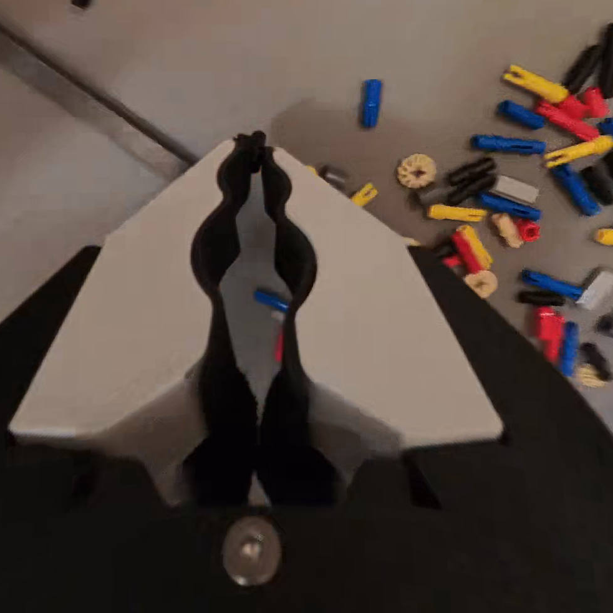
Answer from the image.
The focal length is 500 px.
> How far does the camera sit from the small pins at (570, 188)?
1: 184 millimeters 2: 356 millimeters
1
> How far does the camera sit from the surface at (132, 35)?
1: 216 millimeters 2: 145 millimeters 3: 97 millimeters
2
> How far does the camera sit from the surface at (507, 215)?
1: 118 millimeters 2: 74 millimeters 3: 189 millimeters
3
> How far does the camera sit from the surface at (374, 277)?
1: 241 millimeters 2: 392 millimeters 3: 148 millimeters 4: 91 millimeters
4
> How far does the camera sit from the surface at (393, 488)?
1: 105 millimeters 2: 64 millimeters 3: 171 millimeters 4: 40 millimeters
2
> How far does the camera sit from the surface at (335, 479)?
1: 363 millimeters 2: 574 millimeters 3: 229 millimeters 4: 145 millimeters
3
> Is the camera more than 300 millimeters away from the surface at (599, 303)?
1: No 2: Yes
1
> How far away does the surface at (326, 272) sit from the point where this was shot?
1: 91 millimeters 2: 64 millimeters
1
